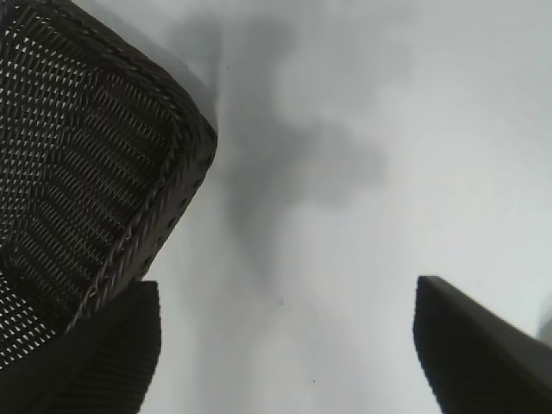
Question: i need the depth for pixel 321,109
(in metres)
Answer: Roughly 0.338 m from the viewpoint.

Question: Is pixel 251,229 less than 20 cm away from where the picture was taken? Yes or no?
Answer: No.

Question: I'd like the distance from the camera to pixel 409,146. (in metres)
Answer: Close to 0.316 m.

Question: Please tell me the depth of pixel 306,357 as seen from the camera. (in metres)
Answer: It's 0.332 m away.

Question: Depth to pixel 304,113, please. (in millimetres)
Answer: Approximately 342 mm.

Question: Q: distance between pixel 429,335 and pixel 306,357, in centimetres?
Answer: roughly 23.7 cm

